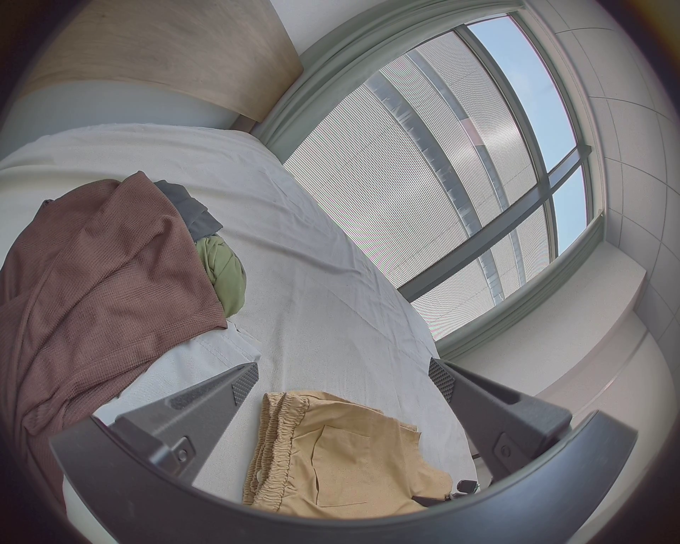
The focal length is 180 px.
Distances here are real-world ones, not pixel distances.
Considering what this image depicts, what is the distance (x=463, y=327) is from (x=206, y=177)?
216.8cm

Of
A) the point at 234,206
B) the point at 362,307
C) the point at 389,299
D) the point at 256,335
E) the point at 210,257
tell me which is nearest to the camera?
the point at 210,257

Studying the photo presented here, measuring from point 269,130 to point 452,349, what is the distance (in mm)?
2412

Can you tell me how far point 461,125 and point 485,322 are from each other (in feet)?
5.682

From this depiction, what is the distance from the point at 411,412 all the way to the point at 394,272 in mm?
1110

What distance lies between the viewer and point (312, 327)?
0.386 meters

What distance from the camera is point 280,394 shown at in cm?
21.0

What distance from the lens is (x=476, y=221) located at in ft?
4.034

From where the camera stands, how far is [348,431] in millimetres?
239

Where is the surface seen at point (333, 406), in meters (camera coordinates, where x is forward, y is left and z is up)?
(0.217, 0.008, -0.184)

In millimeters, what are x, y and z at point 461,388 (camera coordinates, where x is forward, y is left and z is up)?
(61, -52, -49)

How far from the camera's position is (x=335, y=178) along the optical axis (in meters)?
1.083

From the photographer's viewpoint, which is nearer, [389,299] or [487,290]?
[389,299]

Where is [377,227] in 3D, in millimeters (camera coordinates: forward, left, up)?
(1257, -265, 316)

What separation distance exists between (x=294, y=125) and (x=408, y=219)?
93.6cm

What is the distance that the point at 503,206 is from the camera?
44.88 inches

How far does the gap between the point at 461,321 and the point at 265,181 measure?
1991mm

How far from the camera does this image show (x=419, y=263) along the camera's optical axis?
1421mm

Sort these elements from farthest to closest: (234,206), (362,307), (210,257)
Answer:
(362,307) > (234,206) > (210,257)

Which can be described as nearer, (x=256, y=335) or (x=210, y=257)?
(x=210, y=257)

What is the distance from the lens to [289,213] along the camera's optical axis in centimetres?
62.5

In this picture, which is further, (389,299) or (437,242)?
(437,242)

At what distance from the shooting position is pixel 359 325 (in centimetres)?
55.3
